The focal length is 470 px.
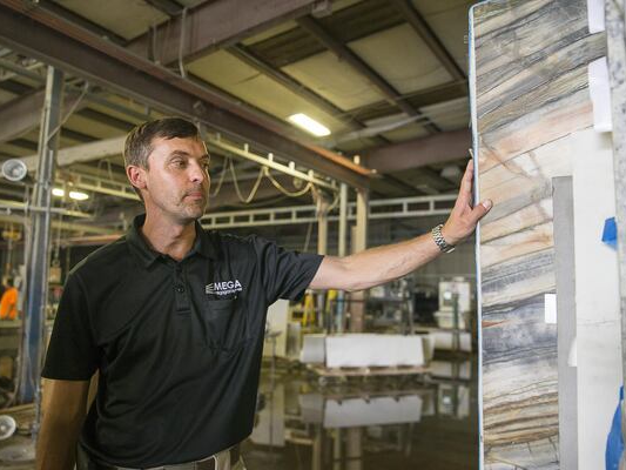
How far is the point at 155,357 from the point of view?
5.15ft

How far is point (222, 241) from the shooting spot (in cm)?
188

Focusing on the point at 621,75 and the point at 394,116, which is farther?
the point at 394,116

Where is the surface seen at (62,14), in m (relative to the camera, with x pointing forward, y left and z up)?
(4.96, 2.59, 2.28)

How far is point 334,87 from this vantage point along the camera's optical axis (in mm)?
6642

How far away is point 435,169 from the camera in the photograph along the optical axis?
10.8 m

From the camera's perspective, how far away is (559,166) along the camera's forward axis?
1.23m

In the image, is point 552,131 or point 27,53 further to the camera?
point 27,53

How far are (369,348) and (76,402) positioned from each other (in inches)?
234

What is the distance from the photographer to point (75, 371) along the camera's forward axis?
156 cm

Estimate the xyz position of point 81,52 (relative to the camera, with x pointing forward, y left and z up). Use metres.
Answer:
(4.10, 1.98, 1.56)

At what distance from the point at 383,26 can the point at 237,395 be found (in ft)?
15.4

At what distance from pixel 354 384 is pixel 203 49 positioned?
5162mm

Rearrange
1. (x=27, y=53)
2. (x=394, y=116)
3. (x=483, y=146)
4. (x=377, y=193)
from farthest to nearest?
(x=377, y=193) → (x=394, y=116) → (x=27, y=53) → (x=483, y=146)

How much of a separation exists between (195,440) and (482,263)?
1057mm

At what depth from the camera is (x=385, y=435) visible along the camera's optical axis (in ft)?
15.6

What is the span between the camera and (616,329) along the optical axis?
2.80 ft

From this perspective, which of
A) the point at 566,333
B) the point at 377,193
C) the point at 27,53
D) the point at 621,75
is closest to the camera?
the point at 621,75

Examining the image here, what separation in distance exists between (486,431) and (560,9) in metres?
1.15

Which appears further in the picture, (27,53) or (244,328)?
(27,53)

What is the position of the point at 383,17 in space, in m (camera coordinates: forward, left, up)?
(5.04, -0.76, 2.34)

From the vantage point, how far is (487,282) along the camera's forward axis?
1.31m

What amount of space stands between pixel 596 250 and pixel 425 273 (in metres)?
18.4
